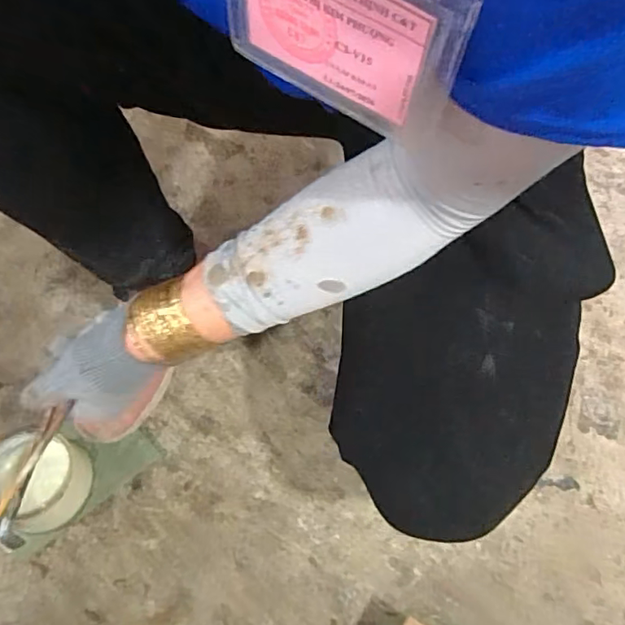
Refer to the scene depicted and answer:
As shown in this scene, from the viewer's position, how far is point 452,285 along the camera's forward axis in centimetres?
34.3

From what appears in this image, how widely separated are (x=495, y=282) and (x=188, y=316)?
0.20 metres

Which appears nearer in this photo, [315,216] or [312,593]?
[315,216]

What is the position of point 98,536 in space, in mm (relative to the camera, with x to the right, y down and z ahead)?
(-202, 212, 524)

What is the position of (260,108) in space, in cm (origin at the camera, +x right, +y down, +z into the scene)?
(-5.2, -20.8, 53.2)

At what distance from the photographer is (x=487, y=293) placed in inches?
13.02

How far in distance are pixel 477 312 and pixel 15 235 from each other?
0.60 m

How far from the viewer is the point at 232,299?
0.33 metres

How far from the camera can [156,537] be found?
1.717 feet

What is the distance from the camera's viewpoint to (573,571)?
0.50 metres

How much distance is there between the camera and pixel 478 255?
0.34 m

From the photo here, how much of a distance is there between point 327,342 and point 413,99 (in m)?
0.44

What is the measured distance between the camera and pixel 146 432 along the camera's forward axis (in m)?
0.57

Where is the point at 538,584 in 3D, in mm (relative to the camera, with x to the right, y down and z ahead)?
(215, 256, 500)

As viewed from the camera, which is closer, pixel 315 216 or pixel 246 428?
pixel 315 216

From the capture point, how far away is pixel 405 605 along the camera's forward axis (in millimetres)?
493

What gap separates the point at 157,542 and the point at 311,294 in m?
0.34

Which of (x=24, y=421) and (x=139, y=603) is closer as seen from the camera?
(x=139, y=603)

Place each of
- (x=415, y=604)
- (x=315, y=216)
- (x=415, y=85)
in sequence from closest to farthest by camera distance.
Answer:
(x=415, y=85) → (x=315, y=216) → (x=415, y=604)

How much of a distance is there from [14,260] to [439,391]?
0.57 m

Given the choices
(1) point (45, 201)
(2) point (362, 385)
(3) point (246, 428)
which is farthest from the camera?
(3) point (246, 428)

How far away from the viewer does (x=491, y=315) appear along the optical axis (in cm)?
32.9

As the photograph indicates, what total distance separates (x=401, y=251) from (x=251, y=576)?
1.192 ft
